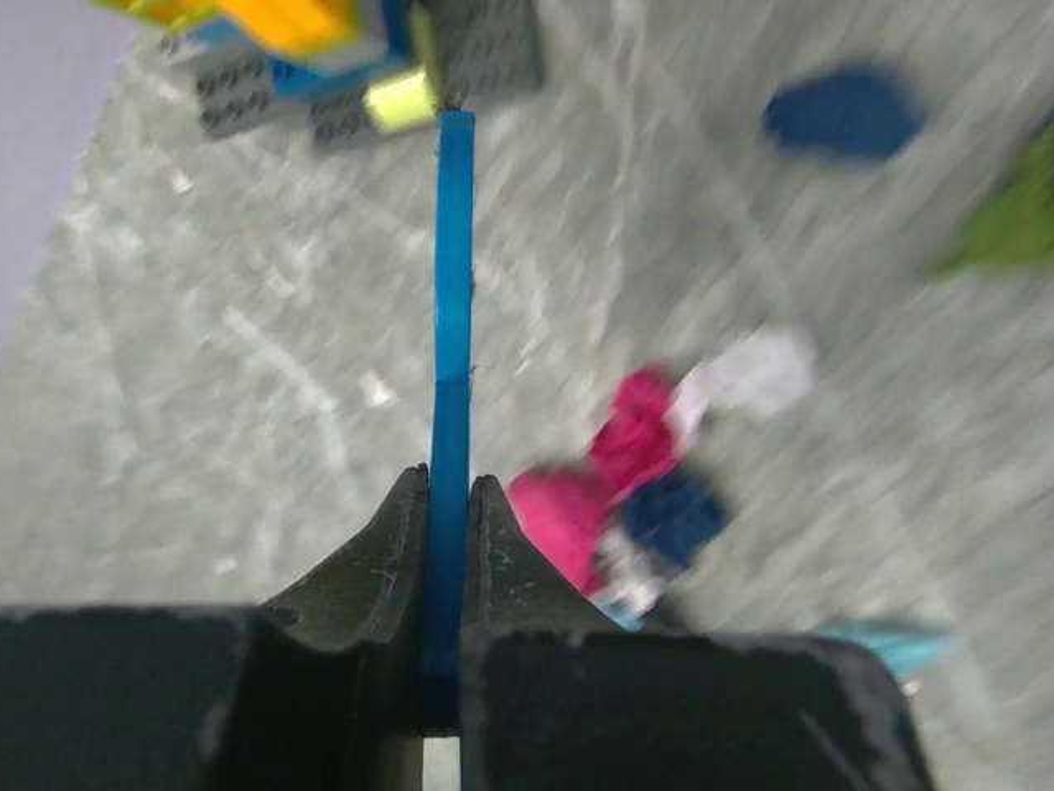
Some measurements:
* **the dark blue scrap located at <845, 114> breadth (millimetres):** 34
